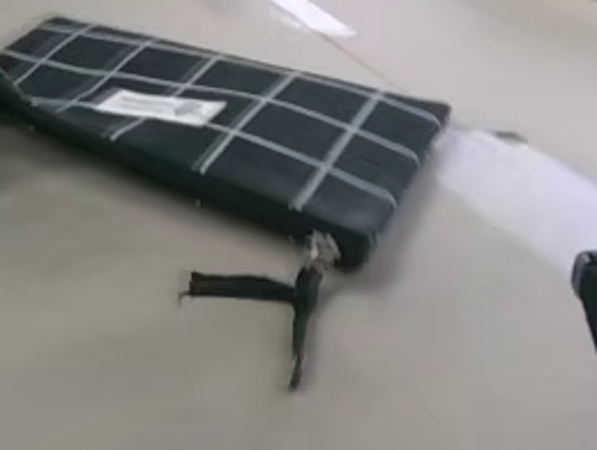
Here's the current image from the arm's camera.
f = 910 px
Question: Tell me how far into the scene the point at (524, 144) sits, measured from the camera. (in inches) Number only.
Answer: 16.4

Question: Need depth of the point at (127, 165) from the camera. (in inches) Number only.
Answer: 14.1

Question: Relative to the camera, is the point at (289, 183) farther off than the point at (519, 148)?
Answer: nope

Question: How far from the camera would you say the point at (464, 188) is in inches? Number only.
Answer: 15.1

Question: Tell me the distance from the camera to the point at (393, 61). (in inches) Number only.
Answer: 18.6

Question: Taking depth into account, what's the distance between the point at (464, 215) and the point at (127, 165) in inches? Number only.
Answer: 5.2

